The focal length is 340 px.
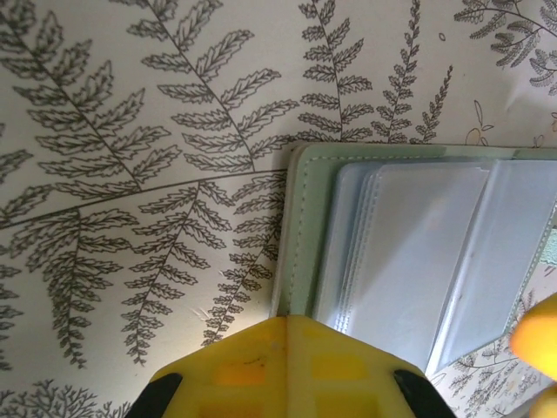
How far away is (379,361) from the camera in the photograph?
0.07 meters

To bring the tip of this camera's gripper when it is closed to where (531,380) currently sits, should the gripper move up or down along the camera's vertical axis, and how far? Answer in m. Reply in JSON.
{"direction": "down", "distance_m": 0.108}

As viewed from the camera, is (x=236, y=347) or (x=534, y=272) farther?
(x=534, y=272)

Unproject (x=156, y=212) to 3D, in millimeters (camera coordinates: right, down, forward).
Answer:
(-26, 1, 70)

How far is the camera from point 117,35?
0.06 meters

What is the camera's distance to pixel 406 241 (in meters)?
0.11

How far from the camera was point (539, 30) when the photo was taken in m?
0.12

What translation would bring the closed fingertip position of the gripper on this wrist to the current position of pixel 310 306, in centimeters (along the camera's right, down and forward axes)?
(0.6, -0.6, 0.4)

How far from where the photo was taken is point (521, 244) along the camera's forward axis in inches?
6.23

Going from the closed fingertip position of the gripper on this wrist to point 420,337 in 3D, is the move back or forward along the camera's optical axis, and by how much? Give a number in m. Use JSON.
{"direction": "forward", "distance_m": 0.039}

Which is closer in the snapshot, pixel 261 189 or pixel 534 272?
pixel 261 189

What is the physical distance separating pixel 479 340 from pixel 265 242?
145 millimetres

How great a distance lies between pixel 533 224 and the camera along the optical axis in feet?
0.52

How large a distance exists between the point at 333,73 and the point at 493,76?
69mm

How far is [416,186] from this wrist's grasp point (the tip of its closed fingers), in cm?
5.7

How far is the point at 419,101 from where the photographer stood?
9.9cm

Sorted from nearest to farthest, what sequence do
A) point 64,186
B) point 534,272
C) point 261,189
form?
point 64,186 → point 261,189 → point 534,272

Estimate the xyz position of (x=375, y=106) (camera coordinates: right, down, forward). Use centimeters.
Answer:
(2.5, -2.8, 9.1)

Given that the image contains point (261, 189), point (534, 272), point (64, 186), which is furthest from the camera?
point (534, 272)

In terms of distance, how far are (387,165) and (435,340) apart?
91mm

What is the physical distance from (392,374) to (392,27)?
3.16 inches

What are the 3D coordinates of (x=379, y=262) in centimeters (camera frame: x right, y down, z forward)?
(3.0, 1.6, 10.3)

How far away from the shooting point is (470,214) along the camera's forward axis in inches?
4.85

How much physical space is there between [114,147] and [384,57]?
68 millimetres

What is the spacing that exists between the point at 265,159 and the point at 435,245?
7.3 centimetres

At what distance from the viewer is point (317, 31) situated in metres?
0.07
